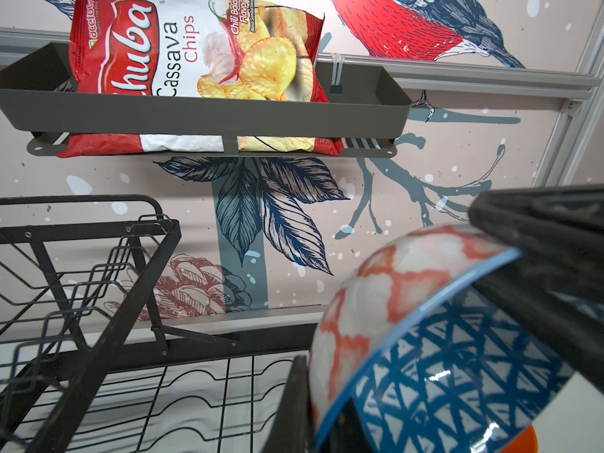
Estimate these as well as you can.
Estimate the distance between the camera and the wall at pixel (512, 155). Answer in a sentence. I'd estimate 481 millimetres.
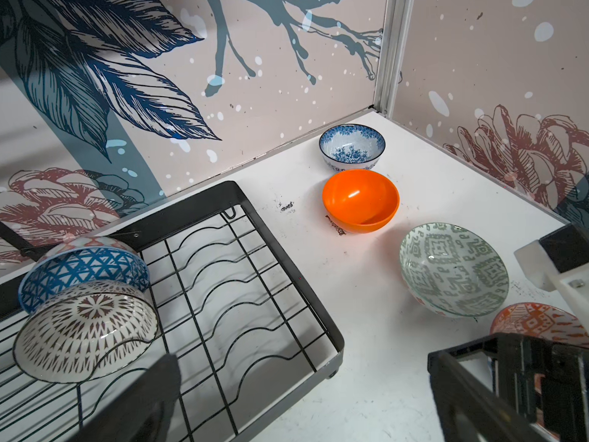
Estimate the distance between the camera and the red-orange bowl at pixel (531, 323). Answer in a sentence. I'd estimate 257 millimetres.
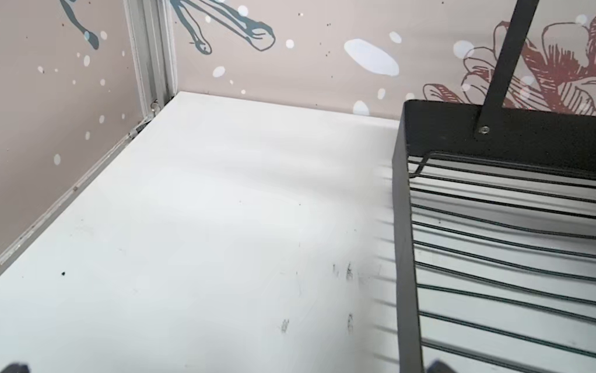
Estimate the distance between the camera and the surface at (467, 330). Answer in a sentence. I'd estimate 264 millimetres.
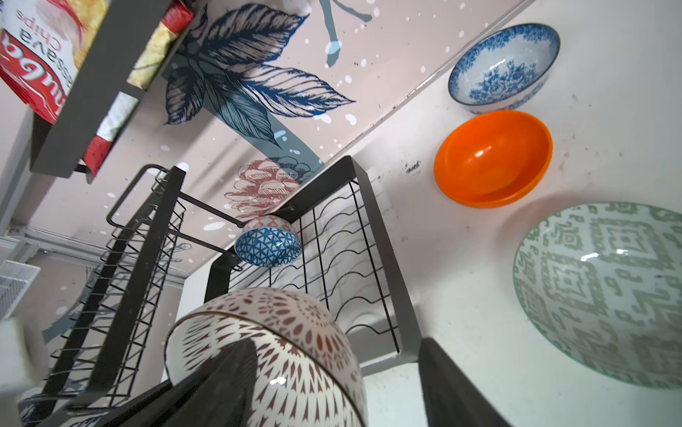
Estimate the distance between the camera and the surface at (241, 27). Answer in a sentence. I'd estimate 392 millimetres.
